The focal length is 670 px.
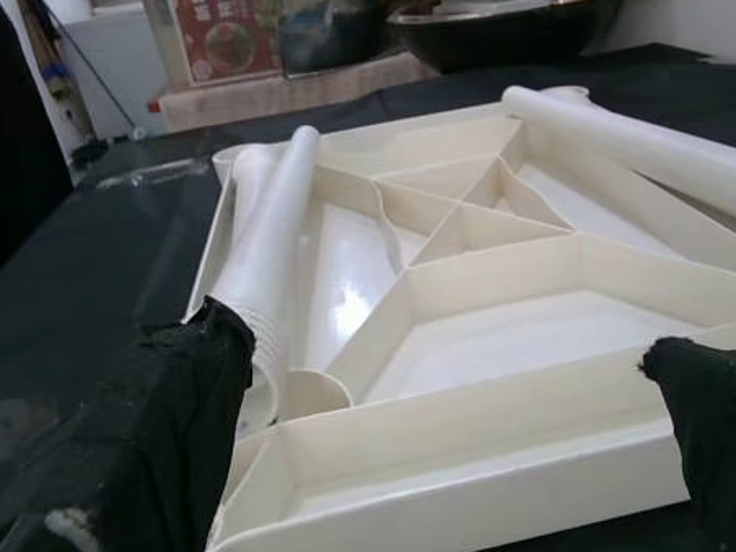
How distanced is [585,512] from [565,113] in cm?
38.4

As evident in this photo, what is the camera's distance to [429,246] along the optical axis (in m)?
0.403

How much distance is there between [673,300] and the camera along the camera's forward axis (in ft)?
1.109

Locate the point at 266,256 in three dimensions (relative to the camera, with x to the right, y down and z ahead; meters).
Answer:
(-0.051, -0.010, 0.340)

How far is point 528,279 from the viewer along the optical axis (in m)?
0.378

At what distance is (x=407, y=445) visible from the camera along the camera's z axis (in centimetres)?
25.4

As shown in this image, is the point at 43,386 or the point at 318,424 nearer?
the point at 318,424

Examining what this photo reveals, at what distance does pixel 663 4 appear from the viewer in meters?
0.932

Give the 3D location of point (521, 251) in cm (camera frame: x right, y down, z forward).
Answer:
(8.8, -1.4, 37.6)

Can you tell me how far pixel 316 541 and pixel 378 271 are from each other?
9.29 inches

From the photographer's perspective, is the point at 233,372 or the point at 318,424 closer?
the point at 233,372

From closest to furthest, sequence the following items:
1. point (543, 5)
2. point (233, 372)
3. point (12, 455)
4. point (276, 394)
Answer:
1. point (233, 372)
2. point (276, 394)
3. point (12, 455)
4. point (543, 5)

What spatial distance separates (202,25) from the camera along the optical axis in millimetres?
1243

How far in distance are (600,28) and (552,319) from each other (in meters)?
0.768

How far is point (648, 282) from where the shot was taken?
34.9 cm

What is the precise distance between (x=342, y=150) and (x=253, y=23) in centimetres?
72.2

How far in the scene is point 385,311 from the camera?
34.2 cm

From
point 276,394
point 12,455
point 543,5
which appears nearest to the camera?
point 276,394

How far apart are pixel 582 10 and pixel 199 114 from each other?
72.2cm

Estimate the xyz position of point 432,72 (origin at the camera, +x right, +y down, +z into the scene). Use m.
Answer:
(0.110, -0.345, 1.119)

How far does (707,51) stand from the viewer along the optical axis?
863mm

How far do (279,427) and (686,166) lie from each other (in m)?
0.287
